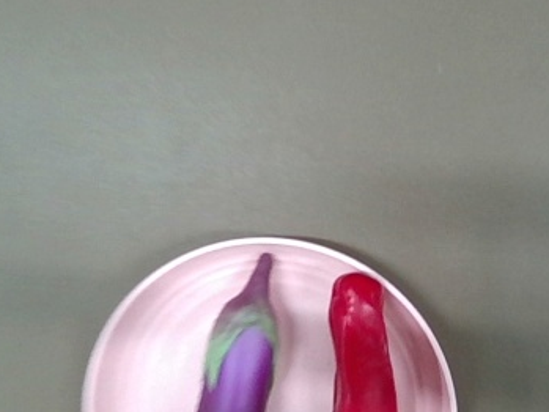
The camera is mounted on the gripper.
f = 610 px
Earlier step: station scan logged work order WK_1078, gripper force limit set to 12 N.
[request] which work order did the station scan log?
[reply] WK_1078
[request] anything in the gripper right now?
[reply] No, the gripper isn't visible and nothing in view looks held or touched by it.
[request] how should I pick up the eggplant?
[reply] Close gently across the sides of its body rather than pulling on the thin stem, and lift straight up.
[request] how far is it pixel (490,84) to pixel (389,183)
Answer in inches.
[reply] 2.9
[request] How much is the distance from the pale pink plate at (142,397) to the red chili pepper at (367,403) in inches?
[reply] 5.1
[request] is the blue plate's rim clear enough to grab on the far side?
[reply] The plate is pink, not blue; its far rim looks clear.
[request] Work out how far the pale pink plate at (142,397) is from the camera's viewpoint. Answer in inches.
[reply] 13.5
